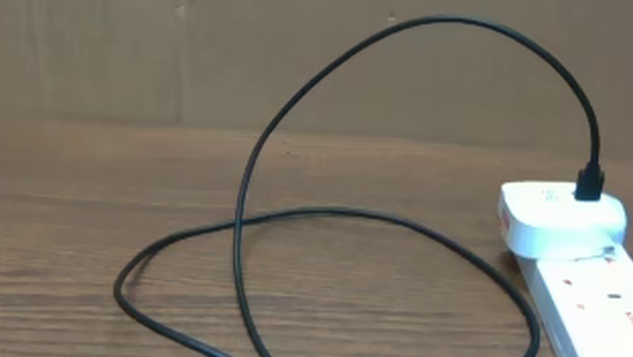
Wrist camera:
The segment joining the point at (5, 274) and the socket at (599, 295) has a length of 14.1 inches.
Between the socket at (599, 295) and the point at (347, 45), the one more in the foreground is the socket at (599, 295).
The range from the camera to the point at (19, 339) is 14.1 inches.
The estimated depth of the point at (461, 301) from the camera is 16.2 inches.
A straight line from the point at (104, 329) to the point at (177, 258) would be 3.1 inches long.
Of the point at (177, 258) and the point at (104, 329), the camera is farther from the point at (177, 258).
